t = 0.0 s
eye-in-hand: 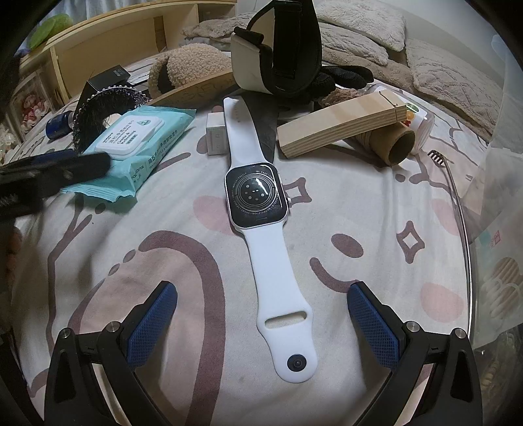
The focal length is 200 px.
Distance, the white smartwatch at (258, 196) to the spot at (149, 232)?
0.078 m

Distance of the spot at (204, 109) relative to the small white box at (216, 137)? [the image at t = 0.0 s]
0.109 m

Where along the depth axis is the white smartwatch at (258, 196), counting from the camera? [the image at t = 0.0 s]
0.126 m

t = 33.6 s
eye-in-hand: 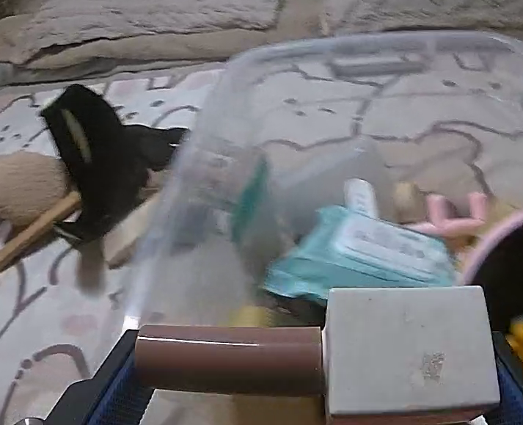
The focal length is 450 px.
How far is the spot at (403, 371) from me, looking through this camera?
0.089 m

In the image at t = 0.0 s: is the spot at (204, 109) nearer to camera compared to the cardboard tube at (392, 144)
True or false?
False

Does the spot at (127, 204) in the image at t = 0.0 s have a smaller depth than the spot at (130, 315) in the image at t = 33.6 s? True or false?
True

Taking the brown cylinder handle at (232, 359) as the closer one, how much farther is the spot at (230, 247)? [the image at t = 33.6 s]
0.174 m

